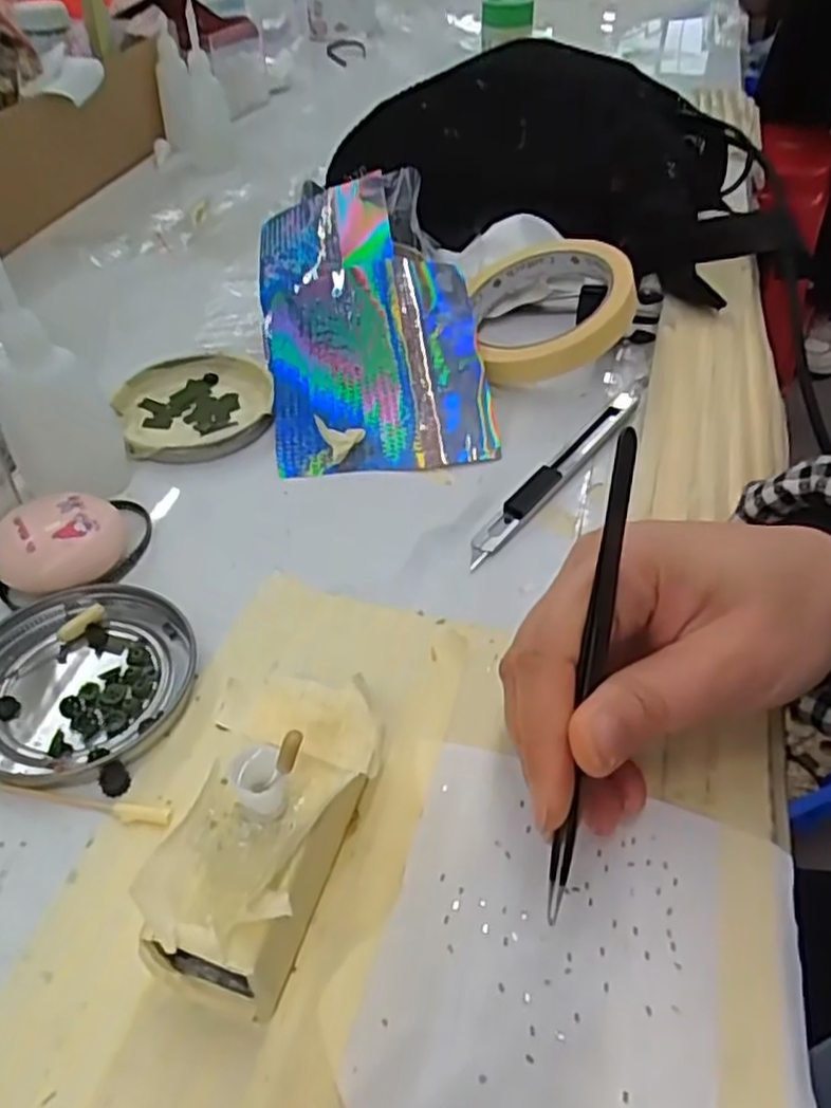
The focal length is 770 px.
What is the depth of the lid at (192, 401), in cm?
38.3
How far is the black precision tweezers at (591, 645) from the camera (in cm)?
21.3
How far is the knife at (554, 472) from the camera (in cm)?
34.6
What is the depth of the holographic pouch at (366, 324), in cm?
39.3
